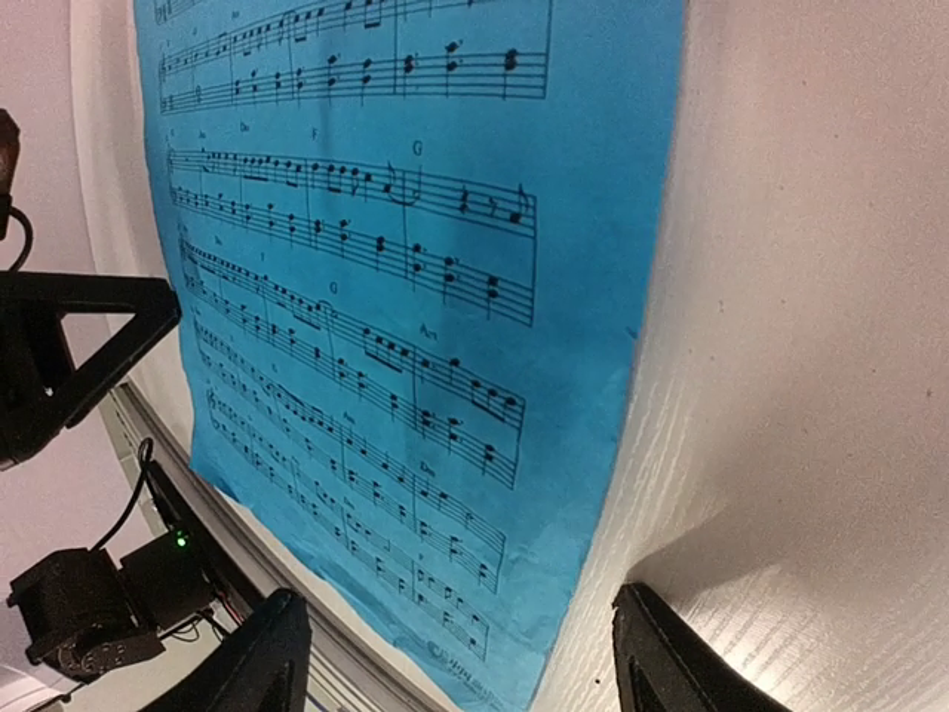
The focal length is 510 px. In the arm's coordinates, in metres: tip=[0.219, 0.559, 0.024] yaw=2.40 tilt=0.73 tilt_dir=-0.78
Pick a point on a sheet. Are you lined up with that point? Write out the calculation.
Sheet: pixel (371, 223)
Going straight down, the gripper lands at: (533, 548)
Offset right in the image ~ -0.044 m
Offset up in the image ~ 0.068 m
Image right, in the arm's axes = (cos(yaw), sin(yaw)) = (cos(2.40), sin(2.40)) = (-0.737, 0.675)
Image up, in the arm's axes = (-sin(yaw), cos(yaw)) = (-0.675, -0.737)
Move = offset right * image right + offset up * image up = -0.044 * (-0.737, 0.675) + 0.068 * (-0.675, -0.737) = (-0.013, -0.080) m
Target = tip + move = (0.219, 0.559) + (-0.013, -0.080) = (0.206, 0.479) m
Distance to move = sqrt((-0.013)**2 + (-0.080)**2) = 0.081 m
Lined up (within 0.02 m)? 0.081 >= 0.02, so no
